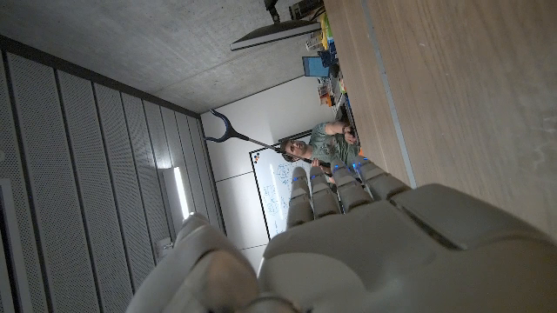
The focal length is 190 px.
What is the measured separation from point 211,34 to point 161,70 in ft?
1.818

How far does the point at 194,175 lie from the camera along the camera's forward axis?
7.248 feet

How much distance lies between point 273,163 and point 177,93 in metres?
1.188

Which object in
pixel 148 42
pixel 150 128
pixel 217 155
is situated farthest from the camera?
pixel 217 155

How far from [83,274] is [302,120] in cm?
211.1

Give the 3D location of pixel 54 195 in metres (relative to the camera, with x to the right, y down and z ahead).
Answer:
(-1.252, 0.148, 1.073)

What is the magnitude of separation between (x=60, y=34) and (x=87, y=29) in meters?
0.138

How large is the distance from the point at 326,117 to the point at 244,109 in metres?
1.003

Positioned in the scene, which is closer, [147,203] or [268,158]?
[147,203]

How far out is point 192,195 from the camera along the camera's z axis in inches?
83.52

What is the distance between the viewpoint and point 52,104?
1.142 meters

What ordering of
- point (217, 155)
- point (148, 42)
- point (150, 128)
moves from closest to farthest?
point (148, 42), point (150, 128), point (217, 155)

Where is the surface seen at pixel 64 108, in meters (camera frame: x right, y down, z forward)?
(-1.341, -0.333, 1.205)

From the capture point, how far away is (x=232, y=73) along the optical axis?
185.7 centimetres

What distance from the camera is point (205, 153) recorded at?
8.205 feet

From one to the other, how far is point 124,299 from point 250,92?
2.060m

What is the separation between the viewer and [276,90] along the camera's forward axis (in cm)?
233.0

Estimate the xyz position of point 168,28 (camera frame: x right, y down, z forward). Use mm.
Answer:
(-691, -790, 1200)

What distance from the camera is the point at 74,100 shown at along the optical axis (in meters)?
1.262

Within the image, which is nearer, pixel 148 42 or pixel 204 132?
pixel 148 42

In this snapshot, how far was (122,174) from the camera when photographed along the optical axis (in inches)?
57.44

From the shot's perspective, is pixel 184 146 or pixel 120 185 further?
pixel 184 146

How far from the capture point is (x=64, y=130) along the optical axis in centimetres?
117.4
